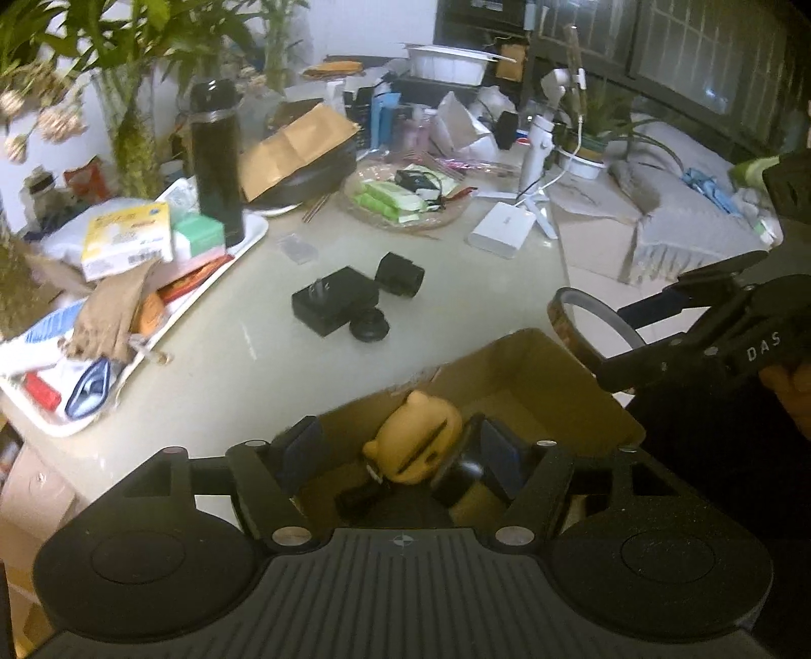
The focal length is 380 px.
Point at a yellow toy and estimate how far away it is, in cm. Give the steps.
Position in the image: (416, 444)
Edges: (383, 478), (449, 402)
Size in pixels = sqrt((449 - 383)^2 + (478 - 402)^2) = 101 px
Physical size ≈ 7.2 cm
Distance = focal length * physical size / size in pixels = 380 * 7.2 / 101 = 27.1 cm
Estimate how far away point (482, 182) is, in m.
0.727
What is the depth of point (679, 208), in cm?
112.2
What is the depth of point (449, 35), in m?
1.132
